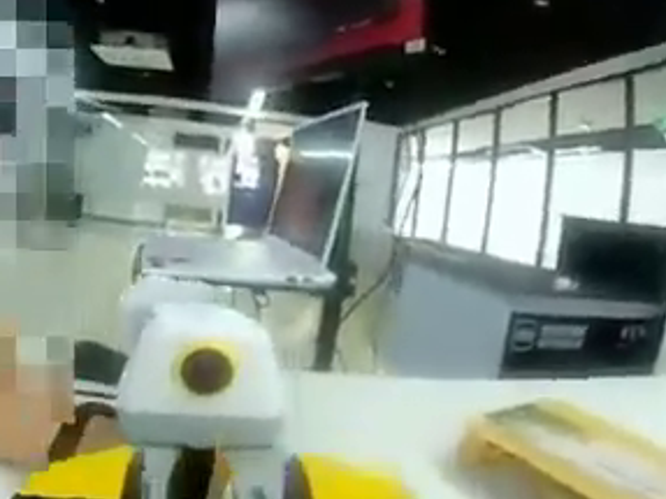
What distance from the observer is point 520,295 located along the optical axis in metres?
2.10

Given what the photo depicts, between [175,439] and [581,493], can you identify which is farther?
[581,493]

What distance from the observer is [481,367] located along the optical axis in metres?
2.25

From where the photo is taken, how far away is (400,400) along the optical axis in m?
0.61

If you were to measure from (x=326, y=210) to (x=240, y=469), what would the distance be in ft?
1.74

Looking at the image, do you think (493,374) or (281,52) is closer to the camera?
(281,52)

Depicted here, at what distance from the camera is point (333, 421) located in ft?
1.68

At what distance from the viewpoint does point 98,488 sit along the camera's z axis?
0.09 meters

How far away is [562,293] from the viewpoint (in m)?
2.25

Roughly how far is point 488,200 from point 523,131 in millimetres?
775

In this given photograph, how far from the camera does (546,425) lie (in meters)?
0.45

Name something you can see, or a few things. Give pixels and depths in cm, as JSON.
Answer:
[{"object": "yellow tray", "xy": [585, 453], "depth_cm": 38.5}]

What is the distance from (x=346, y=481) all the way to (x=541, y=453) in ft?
1.18

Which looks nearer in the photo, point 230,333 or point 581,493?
point 230,333

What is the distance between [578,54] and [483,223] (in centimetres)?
194.1

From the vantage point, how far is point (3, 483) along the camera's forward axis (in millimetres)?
259

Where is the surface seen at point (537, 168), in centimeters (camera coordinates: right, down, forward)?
(193.0, -70.3, 422.4)

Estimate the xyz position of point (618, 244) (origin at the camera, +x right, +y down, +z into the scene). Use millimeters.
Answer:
(2089, 1, 3096)
